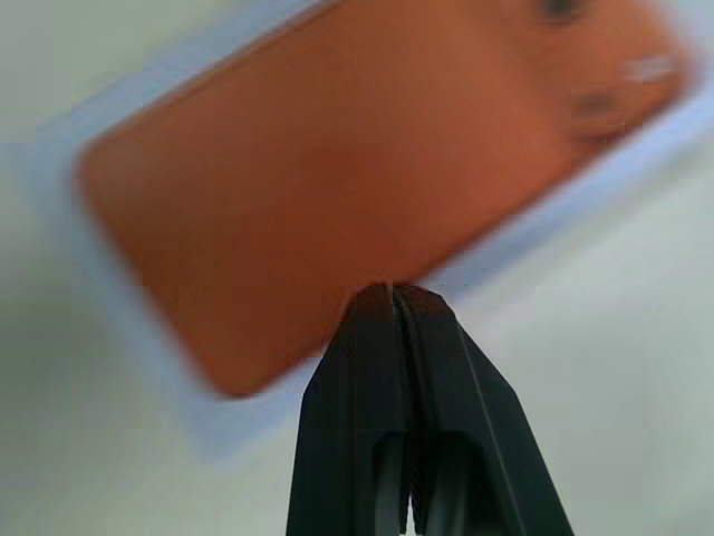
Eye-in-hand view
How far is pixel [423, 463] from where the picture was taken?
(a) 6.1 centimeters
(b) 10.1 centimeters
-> a
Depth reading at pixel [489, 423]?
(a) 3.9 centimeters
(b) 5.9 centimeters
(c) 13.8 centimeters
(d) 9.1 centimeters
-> b
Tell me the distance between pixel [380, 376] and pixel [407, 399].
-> 0.5 centimeters
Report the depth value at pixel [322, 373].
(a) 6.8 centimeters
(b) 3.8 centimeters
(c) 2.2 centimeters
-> a
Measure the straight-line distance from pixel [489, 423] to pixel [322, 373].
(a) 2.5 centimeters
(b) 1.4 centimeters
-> a
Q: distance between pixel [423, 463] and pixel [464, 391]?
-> 1.2 centimeters
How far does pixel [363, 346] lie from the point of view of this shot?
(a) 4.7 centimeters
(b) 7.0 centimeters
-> b
